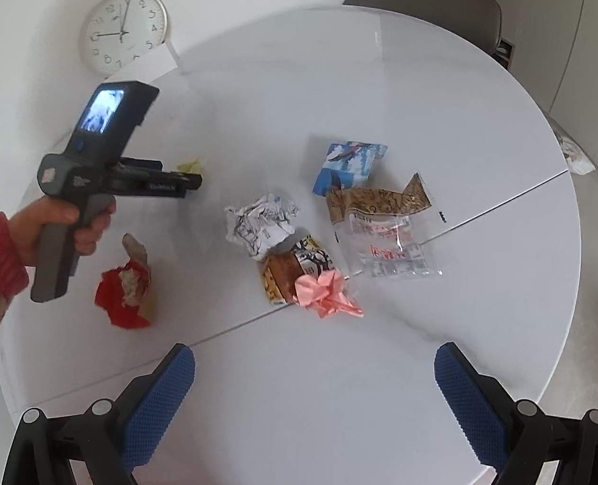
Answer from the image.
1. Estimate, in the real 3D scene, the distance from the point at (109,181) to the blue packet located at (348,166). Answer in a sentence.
The direct distance between the point at (109,181) and the blue packet located at (348,166) works out to 21.6 cm.
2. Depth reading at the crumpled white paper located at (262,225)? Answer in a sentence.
The z-distance from the camera to the crumpled white paper located at (262,225) is 24.2 cm.
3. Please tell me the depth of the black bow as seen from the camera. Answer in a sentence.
The camera can't see the black bow from here.
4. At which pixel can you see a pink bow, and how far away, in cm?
(326,294), 23.1 cm
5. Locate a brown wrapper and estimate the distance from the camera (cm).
(291,270), 24.9 cm
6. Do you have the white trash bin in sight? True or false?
False.
